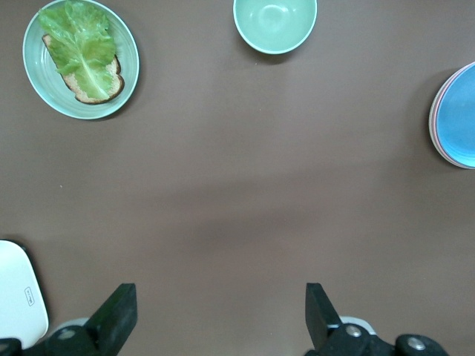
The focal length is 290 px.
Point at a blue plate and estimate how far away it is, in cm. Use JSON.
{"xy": [459, 115], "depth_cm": 53.0}
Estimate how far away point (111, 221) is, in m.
0.58
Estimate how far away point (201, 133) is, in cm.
54.7
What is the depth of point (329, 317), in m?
0.12
